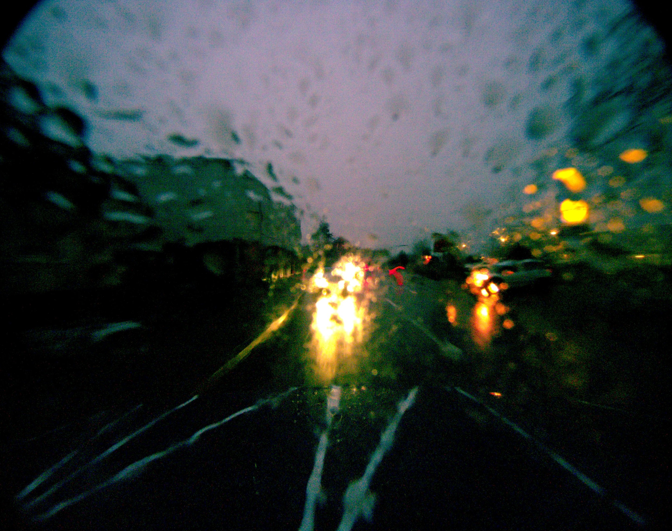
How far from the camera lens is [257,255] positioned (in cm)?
2039

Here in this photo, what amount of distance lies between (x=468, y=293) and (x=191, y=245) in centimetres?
1816

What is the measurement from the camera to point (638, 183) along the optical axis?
6380 mm

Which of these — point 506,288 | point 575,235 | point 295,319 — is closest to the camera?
point 295,319

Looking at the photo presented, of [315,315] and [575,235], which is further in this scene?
[575,235]

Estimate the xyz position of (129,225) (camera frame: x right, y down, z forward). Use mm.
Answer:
(-13284, -2687, 15068)

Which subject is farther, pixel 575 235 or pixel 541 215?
pixel 541 215

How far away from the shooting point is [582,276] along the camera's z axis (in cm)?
1586

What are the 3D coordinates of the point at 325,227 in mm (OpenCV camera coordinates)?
(-3088, -10624, 61520)

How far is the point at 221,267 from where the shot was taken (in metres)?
19.2

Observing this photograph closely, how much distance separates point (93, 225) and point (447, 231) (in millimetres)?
38969

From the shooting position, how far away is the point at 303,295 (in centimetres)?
1339

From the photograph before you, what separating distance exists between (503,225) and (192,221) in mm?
26261

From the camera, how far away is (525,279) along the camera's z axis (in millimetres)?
11937

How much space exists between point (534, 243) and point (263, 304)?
22.6 metres

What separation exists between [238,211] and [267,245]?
617 cm

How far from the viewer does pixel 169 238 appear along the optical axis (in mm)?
15504

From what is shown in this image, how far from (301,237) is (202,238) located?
23.1 meters

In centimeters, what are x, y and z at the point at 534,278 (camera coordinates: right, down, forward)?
(1002, 55, 1199)

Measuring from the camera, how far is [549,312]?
26.7ft

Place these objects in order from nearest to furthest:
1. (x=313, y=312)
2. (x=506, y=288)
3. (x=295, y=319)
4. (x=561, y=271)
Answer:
(x=295, y=319) → (x=313, y=312) → (x=506, y=288) → (x=561, y=271)

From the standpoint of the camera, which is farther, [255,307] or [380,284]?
[380,284]

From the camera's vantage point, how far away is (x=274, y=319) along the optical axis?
7.11 metres
